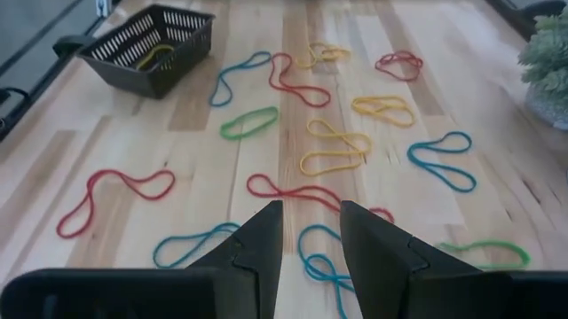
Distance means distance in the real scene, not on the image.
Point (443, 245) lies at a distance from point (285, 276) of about 14 cm.
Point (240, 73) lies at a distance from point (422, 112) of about 25 cm.
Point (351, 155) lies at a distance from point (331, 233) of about 10 cm.
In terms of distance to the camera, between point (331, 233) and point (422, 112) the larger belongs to point (422, 112).
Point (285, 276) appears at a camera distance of 23 cm.
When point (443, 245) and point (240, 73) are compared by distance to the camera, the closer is point (443, 245).
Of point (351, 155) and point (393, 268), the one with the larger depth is point (351, 155).
